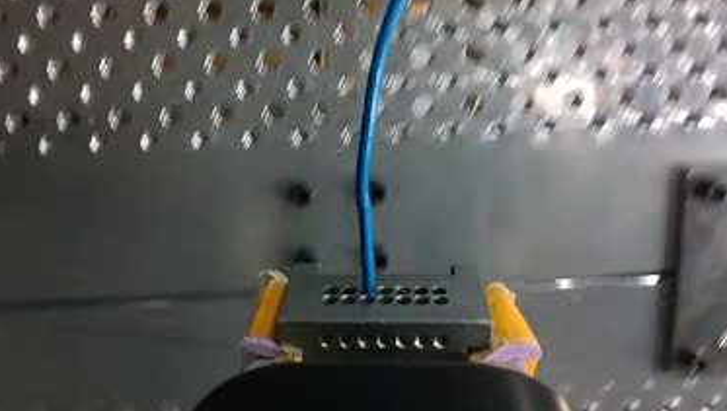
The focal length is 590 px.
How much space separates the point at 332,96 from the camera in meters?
0.233

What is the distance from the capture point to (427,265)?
25.1 centimetres

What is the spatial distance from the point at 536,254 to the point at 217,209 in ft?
0.447

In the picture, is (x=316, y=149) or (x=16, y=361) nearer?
(x=316, y=149)

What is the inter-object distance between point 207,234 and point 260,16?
9.0 centimetres

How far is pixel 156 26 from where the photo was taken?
0.226 m

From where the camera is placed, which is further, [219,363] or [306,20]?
[219,363]

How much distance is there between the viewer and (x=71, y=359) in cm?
25.8

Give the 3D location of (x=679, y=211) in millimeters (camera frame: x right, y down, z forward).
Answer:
(134, 2, 247)

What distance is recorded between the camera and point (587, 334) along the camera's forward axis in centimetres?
26.0

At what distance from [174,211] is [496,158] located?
5.26 inches

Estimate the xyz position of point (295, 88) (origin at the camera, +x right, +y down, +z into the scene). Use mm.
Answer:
(-27, -46, 232)

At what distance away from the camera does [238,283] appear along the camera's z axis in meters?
0.251

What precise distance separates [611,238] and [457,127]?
3.28 inches

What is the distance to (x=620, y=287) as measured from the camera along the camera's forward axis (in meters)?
0.255

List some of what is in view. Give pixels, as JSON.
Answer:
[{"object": "black connector", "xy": [382, 312]}, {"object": "thin blue cable", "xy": [371, 129]}]

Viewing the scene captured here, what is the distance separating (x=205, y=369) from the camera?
10.27 inches

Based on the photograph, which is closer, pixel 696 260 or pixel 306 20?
pixel 306 20
